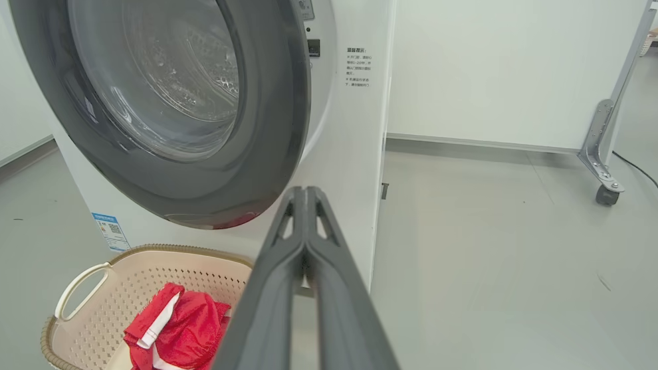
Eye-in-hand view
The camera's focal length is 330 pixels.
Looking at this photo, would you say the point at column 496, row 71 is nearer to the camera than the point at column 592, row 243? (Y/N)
N.
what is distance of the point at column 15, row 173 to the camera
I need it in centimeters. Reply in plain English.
Roughly 93.6 centimeters from the viewpoint.
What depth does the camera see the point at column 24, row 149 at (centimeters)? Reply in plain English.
It's about 90.6 centimeters away.
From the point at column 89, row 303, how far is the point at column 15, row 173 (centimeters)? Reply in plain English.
roughly 86.8 centimeters
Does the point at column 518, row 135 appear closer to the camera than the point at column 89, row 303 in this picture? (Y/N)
N.
